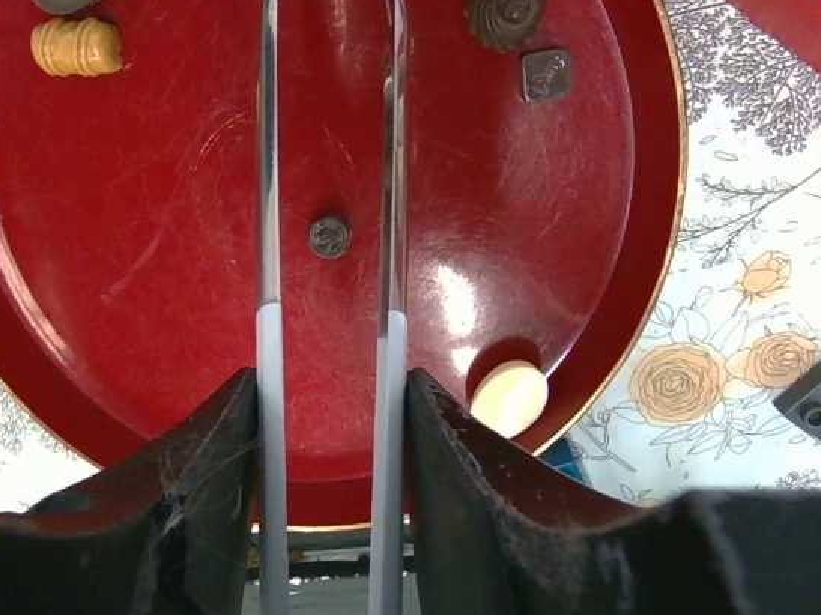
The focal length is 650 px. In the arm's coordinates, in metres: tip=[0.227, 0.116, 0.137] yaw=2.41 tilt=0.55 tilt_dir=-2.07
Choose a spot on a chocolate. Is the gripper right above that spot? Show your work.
Chocolate: pixel (504, 3)
Spot straight below the gripper: (379, 244)
Offset right in the image ≈ 0.042 m
Offset up in the image ≈ 0.090 m
Image right, in the arm's axes = (cos(yaw), sin(yaw)) = (cos(2.41), sin(2.41)) = (-0.744, 0.668)
Image up, in the arm's axes = (-sin(yaw), cos(yaw)) = (-0.668, -0.744)
Move = offset right × image right + offset up × image up = 0.042 × (-0.744, 0.668) + 0.090 × (-0.668, -0.744) = (-0.091, -0.039) m
New position = tip + move = (0.227, 0.116) + (-0.091, -0.039) = (0.136, 0.077) m
Distance to move = √((-0.091)² + (-0.039)²) = 0.099 m
Lined up (within 0.02 m)? 0.099 ≥ 0.02, so no
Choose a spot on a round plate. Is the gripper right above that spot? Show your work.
Round plate: pixel (143, 236)
Spot straight below the gripper: (379, 244)
Offset right in the image ≈ -0.103 m
Offset up in the image ≈ 0.001 m
Image right, in the arm's axes = (cos(yaw), sin(yaw)) = (cos(2.41), sin(2.41)) = (-0.744, 0.668)
Image up, in the arm's axes = (-sin(yaw), cos(yaw)) = (-0.668, -0.744)
Move = offset right × image right + offset up × image up = -0.103 × (-0.744, 0.668) + 0.001 × (-0.668, -0.744) = (0.076, -0.070) m
New position = tip + move = (0.227, 0.116) + (0.076, -0.070) = (0.303, 0.046) m
Distance to move = √(0.076² + (-0.070)²) = 0.103 m
Lined up (within 0.02 m)? 0.103 ≥ 0.02, so no
